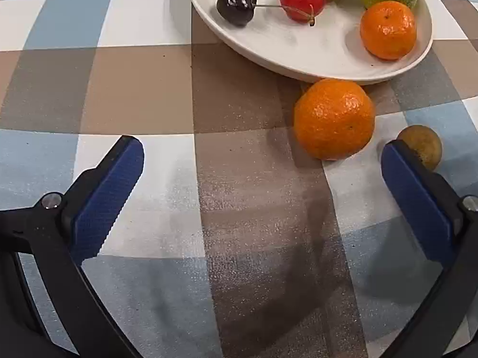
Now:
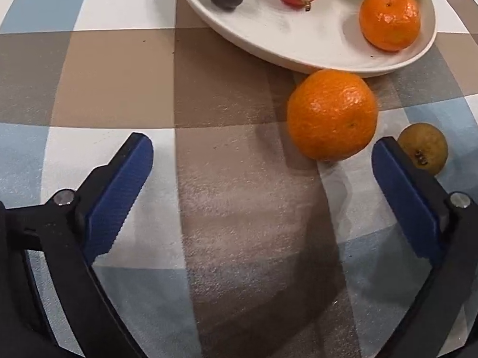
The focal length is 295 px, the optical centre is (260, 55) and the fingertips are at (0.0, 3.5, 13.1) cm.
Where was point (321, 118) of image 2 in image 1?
[323, 122]
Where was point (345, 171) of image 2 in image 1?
[347, 169]
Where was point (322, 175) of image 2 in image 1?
[326, 173]
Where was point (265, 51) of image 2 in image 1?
[274, 64]
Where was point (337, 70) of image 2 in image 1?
[338, 79]
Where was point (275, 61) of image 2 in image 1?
[283, 72]
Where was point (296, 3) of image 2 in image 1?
[302, 18]
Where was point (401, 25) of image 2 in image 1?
[398, 36]
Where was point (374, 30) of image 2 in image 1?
[373, 41]
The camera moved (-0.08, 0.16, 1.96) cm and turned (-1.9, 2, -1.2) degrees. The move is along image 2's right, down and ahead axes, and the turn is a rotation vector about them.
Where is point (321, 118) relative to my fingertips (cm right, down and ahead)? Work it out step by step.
Match in image 1: (323, 122)
Lens distortion: small
With the camera's turn undone = (323, 122) rotated by (1.9, -2, 1.2) degrees = (311, 113)
Disparity in x = 311 - 321 = -10 px
Pixels from centre = 311 - 260 = 51 px
Depth = (focal length · move right - pixels from centre · move ahead) / disparity = (295 · (-0.08) - 51 · 1.96) / (-10) = (-23.6 - 99.96) / (-10) = -123.56 / (-10) = 12.4 cm
Right of the camera ≈ 2.6 cm
Down from the camera ≈ 2.8 cm
From the fingertips = (right, down, depth) - fingertips = (2.6, 2.8, 12.4) - (0.0, 3.5, 13.1) = (2.6, -0.7, -0.7) cm
Between the fingers? maybe
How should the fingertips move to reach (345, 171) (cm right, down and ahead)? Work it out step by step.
Match in image 1: (347, 169)
Lens distortion: significant, but it mostly cancels in the depth
With the camera's turn undone = (347, 169) rotated by (1.9, -2, 1.2) degrees = (333, 159)
Disparity in x = 333 - 345 = -12 px
Pixels from centre = 333 - 260 = 73 px
Depth = (focal length · move right - pixels from centre · move ahead) / disparity = (295 · (-0.08) - 73 · 1.96) / (-12) = (-23.6 - 143.08) / (-12) = -166.68 / (-12) = 13.9 cm
Right of the camera ≈ 4.3 cm
Down from the camera ≈ 6.0 cm
From the fingertips = (right, down, depth) - fingertips = (4.3, 6.0, 13.9) - (0.0, 3.5, 13.1) = (4.3, 2.5, 0.8) cm
Between the fingers? no
